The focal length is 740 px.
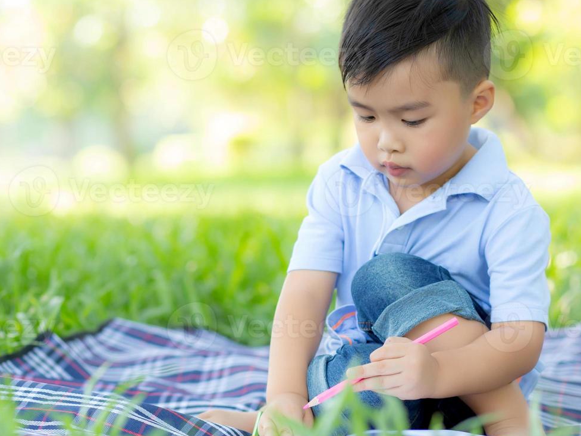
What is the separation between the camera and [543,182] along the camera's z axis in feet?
19.8

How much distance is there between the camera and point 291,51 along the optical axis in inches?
402

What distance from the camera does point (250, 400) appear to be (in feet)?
5.20

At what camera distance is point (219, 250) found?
2.71 meters

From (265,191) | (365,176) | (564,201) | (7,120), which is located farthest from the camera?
(7,120)

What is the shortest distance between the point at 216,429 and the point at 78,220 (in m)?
2.46

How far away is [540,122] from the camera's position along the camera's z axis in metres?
25.9

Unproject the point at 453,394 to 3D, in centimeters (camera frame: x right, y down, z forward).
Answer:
(26, 28, 120)

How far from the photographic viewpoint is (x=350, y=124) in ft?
67.7

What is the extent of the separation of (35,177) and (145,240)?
398 cm

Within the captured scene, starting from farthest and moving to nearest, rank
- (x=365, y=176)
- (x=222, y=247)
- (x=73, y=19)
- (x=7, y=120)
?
(x=7, y=120), (x=73, y=19), (x=222, y=247), (x=365, y=176)

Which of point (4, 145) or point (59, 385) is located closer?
point (59, 385)

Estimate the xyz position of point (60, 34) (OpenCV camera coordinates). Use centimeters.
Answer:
(-488, -390, 1525)

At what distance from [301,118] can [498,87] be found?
488cm

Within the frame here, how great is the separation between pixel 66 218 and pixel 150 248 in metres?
1.13

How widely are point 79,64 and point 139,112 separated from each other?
13.9 m

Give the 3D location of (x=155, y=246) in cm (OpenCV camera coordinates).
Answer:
(-49, 10, 263)

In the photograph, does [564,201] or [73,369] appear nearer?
[73,369]

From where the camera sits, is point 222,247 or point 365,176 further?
point 222,247

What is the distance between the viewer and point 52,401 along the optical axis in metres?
1.17

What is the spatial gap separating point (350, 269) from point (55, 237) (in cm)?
160

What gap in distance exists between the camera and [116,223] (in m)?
3.40

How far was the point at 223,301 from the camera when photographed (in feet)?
7.43
